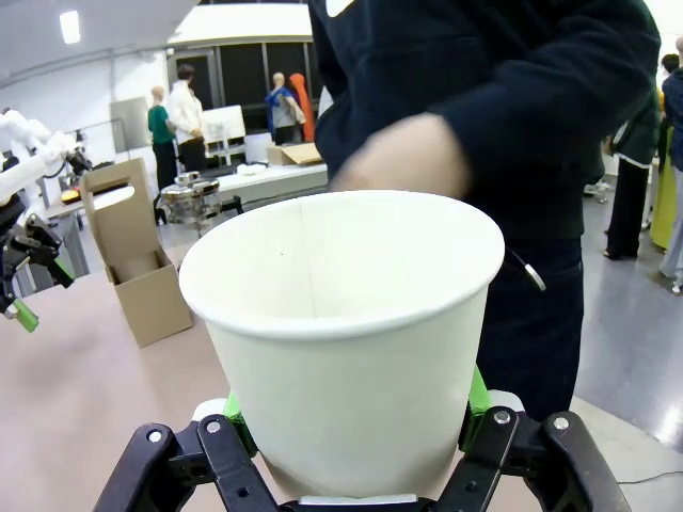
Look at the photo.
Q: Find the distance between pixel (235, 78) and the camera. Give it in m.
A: 5.94
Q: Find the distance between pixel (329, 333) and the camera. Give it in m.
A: 0.07
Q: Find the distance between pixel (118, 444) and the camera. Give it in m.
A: 0.29
